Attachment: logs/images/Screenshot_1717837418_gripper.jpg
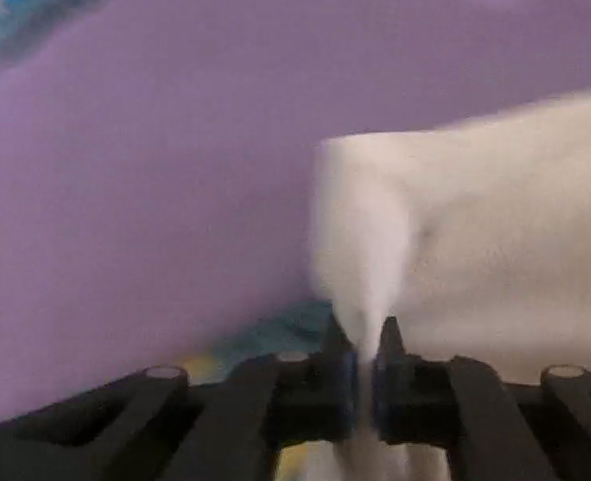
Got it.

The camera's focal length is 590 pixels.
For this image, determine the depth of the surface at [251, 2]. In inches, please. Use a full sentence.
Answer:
Measured from the camera, the surface at [251, 2] is 11.1 inches away.
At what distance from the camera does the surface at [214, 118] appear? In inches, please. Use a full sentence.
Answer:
Relative to the camera, the surface at [214, 118] sits at a depth of 9.2 inches.
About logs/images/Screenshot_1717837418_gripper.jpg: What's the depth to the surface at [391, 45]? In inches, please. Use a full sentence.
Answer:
From the lens, the surface at [391, 45] is about 9.3 inches away.
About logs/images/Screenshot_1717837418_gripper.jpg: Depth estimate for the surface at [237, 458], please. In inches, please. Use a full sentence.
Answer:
The range from the camera to the surface at [237, 458] is 2.8 inches.
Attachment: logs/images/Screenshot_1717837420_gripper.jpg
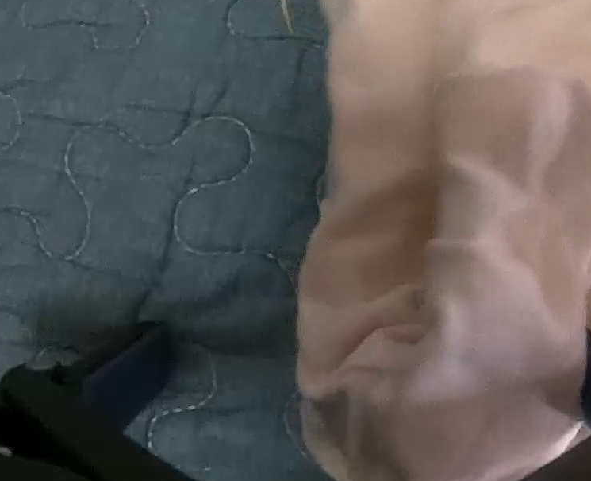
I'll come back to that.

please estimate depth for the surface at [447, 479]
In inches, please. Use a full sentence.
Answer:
Judging by eye, the surface at [447, 479] is 4.1 inches from the camera.
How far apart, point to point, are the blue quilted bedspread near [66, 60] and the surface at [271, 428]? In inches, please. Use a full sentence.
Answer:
Taking depth into account, the blue quilted bedspread near [66, 60] and the surface at [271, 428] are 4.7 inches apart.
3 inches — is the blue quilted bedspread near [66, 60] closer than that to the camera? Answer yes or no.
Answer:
no
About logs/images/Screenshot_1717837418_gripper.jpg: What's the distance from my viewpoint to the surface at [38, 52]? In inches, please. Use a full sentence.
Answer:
The distance from the camera to the surface at [38, 52] comes out to 12.0 inches.
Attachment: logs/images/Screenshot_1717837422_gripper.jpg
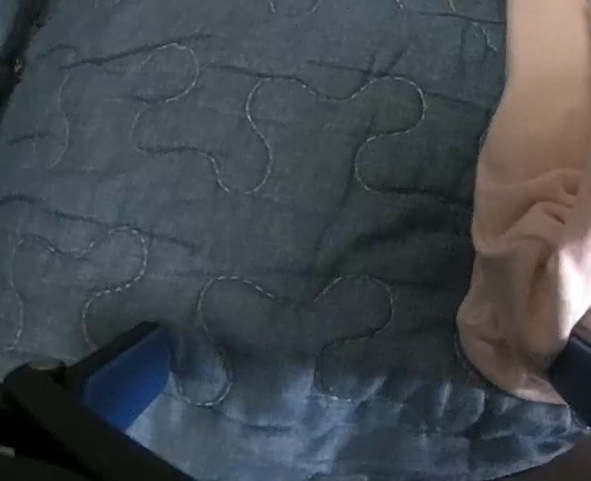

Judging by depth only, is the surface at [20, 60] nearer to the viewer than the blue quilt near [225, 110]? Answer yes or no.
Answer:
no
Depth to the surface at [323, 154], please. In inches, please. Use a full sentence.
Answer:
The z-distance from the camera to the surface at [323, 154] is 6.6 inches.
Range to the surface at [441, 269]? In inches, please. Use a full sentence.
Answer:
Along the camera's viewing axis, the surface at [441, 269] is 6.2 inches out.
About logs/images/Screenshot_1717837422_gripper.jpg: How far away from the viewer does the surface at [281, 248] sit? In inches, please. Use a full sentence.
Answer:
The camera is separated from the surface at [281, 248] by 6.4 inches.
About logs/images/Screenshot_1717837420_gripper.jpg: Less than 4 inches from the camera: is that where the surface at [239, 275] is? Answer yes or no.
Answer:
no
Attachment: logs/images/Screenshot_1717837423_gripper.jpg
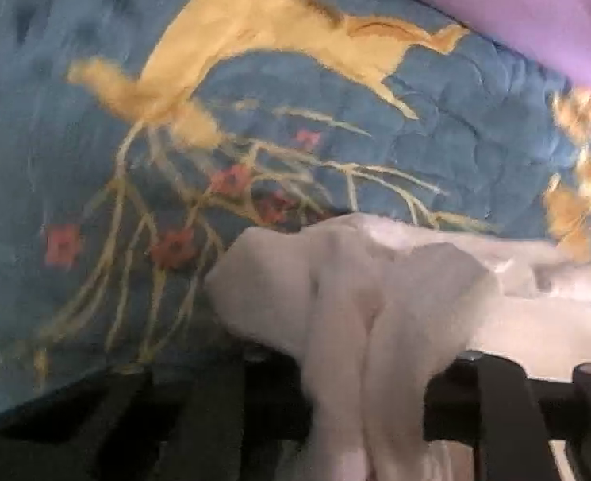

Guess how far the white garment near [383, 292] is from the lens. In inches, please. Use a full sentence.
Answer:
The white garment near [383, 292] has a depth from the camera of 4.7 inches.
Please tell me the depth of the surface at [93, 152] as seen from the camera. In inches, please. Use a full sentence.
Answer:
Relative to the camera, the surface at [93, 152] sits at a depth of 6.2 inches.
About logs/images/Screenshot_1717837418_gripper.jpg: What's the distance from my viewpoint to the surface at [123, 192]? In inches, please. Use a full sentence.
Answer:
The surface at [123, 192] sits 8.8 inches from the camera.
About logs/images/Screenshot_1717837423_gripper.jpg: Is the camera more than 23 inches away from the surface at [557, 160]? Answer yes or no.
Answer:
no
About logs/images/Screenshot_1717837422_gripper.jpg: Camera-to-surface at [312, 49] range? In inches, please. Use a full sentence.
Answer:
The surface at [312, 49] appears at a camera distance of 6.9 inches.
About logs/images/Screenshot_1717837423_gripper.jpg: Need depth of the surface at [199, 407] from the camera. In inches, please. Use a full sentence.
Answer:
Relative to the camera, the surface at [199, 407] sits at a depth of 3.3 inches.
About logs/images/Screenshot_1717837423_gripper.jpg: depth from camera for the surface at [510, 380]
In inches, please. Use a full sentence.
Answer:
Looking through the camera, the surface at [510, 380] is about 3.6 inches away.
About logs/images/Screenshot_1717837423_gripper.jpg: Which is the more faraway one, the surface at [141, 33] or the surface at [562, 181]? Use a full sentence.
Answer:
Between the surface at [141, 33] and the surface at [562, 181], the one lying at greater depth is the surface at [562, 181].
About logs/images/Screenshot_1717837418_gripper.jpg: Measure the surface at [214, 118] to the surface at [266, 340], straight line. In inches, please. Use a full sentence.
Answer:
The estimated distance from the surface at [266, 340] to the surface at [214, 118] is 3.7 inches.
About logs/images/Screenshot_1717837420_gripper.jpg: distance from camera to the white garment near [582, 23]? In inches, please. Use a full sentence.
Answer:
Along the camera's viewing axis, the white garment near [582, 23] is 4.5 inches out.
